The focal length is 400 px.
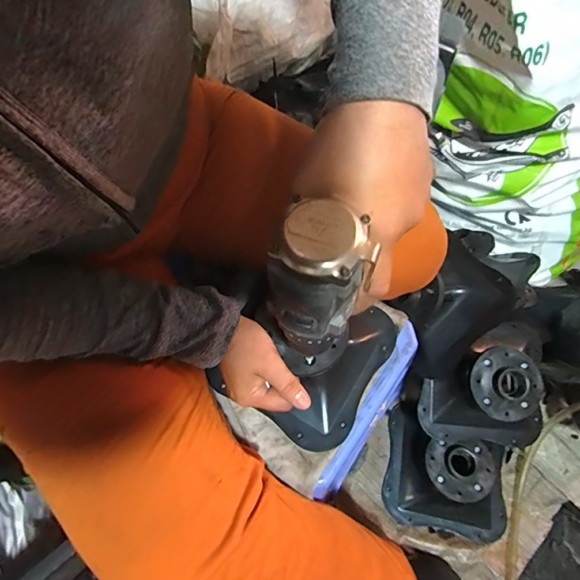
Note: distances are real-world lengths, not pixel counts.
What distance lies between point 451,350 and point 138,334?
44.0 cm

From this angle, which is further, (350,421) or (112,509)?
(350,421)

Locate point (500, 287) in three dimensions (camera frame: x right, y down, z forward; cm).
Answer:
(28.2, -0.3, 53.0)

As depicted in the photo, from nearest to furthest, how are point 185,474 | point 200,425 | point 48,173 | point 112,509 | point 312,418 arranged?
point 48,173 < point 112,509 < point 185,474 < point 200,425 < point 312,418

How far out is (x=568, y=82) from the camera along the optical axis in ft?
1.345

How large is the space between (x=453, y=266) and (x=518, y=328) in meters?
0.172

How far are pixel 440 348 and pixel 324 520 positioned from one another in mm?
303

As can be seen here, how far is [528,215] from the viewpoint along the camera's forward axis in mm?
602

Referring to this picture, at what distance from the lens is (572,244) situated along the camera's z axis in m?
0.659

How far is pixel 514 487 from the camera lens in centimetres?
63.0

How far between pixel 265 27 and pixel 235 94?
0.458 metres

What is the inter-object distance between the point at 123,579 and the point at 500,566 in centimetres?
55.8

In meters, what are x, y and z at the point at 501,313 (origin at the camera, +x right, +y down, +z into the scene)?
(0.283, 0.032, 0.531)

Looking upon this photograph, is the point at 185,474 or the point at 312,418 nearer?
the point at 185,474

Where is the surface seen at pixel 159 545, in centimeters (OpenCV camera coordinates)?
(-9.2, 18.2, 28.1)

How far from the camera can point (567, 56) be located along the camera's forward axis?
38.3 cm

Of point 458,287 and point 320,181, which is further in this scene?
point 458,287

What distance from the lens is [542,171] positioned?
1.693 feet

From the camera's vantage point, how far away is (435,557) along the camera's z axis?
57.8cm

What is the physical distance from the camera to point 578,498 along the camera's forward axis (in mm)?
619

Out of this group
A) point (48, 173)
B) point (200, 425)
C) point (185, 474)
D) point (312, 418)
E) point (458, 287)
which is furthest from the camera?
point (458, 287)

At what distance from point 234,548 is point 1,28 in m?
0.351

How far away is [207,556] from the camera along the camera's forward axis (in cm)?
29.4
